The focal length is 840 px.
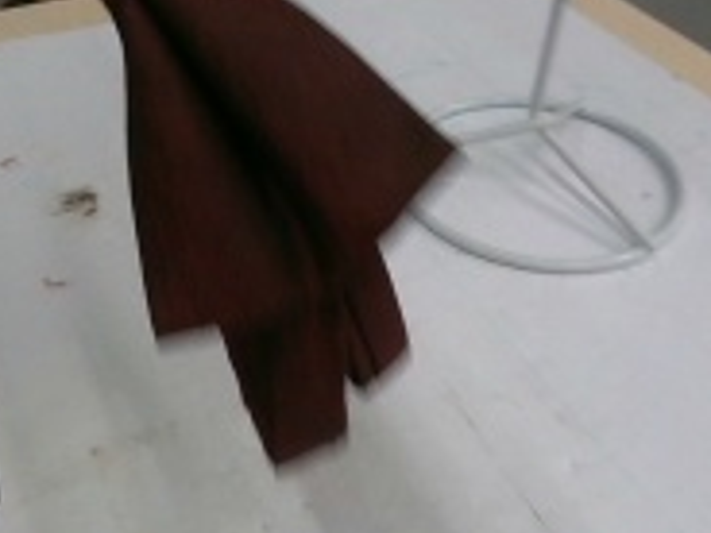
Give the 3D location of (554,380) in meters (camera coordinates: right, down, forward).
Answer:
(0.073, 0.042, 0.314)

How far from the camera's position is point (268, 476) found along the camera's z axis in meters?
0.27

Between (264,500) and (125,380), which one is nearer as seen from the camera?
(264,500)

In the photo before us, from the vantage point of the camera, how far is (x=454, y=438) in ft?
0.95

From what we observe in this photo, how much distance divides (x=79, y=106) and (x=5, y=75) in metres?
0.06

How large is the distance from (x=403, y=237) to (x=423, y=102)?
0.387ft

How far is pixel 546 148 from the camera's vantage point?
0.43 m

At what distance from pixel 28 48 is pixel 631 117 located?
344mm

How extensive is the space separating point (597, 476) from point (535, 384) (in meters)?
0.04

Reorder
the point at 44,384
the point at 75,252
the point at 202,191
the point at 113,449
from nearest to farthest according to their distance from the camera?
the point at 202,191 → the point at 113,449 → the point at 44,384 → the point at 75,252

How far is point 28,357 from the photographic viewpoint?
0.31 meters

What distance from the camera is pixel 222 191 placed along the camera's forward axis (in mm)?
144

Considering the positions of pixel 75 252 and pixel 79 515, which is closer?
pixel 79 515

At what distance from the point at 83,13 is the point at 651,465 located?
0.44 m

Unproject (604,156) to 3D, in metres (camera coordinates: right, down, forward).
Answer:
(0.122, -0.054, 0.429)

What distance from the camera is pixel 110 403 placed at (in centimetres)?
29.3

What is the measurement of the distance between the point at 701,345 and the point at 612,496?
0.09 m

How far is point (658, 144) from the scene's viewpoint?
427mm

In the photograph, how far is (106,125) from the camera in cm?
43.3

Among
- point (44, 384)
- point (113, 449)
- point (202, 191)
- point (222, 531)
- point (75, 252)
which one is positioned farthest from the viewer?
point (75, 252)

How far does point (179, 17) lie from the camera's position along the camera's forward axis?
0.14 metres

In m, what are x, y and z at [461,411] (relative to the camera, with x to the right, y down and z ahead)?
(0.037, 0.052, 0.300)
